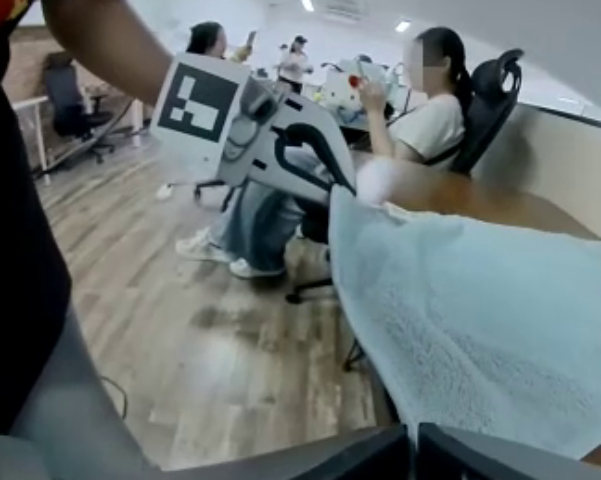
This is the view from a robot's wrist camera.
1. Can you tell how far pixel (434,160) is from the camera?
About 84.3 cm.
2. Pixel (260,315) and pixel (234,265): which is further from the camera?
Pixel (234,265).
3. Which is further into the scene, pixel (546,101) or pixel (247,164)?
Pixel (546,101).
